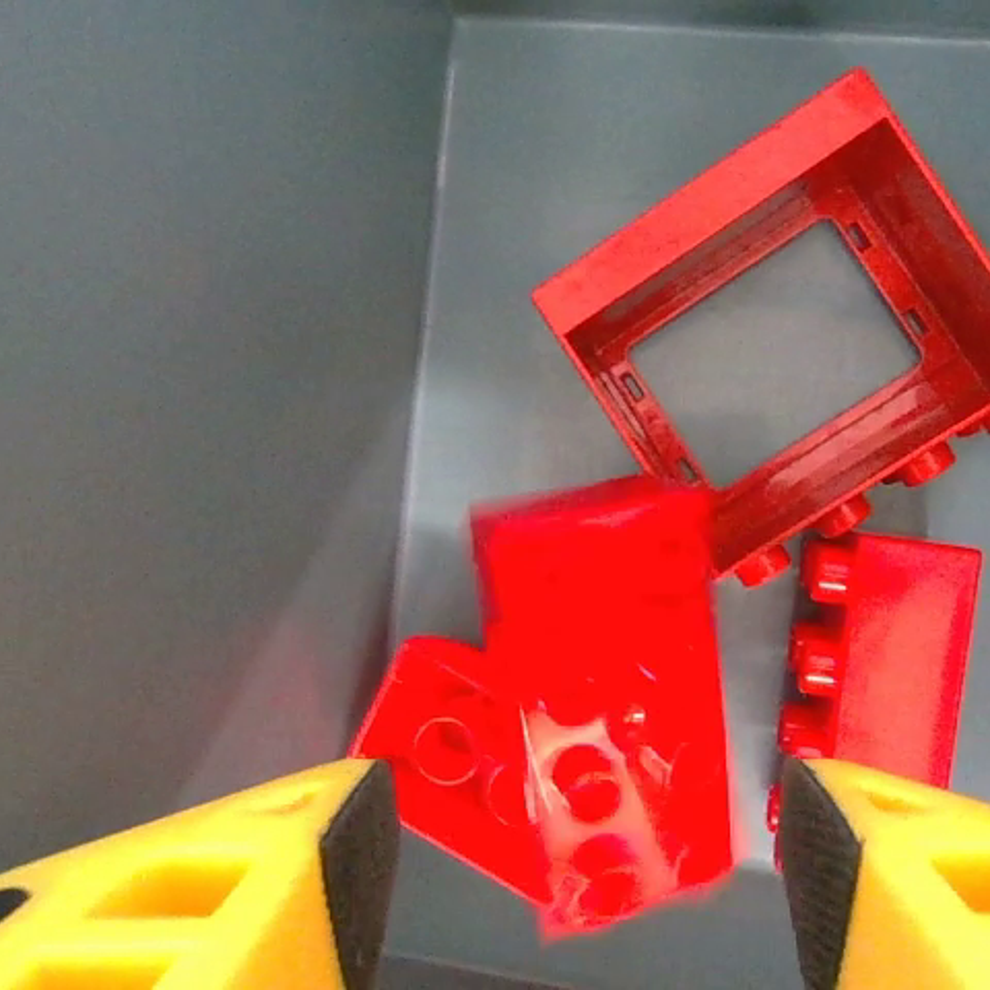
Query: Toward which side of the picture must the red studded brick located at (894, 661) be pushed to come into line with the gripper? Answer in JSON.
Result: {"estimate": "left"}
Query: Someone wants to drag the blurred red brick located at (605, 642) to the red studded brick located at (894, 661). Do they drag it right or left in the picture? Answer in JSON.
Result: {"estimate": "right"}
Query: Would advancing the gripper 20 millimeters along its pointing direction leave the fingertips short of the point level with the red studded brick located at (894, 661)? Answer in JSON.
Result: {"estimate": true}
